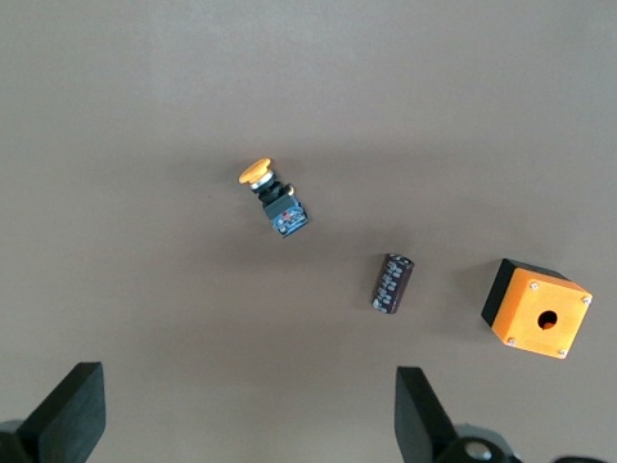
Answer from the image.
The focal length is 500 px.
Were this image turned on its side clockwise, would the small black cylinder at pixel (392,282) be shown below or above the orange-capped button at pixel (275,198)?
Below.
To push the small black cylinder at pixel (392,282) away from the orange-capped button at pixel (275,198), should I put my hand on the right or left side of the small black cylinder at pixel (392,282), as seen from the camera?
Left.
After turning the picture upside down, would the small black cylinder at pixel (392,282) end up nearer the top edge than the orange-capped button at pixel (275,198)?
Yes.
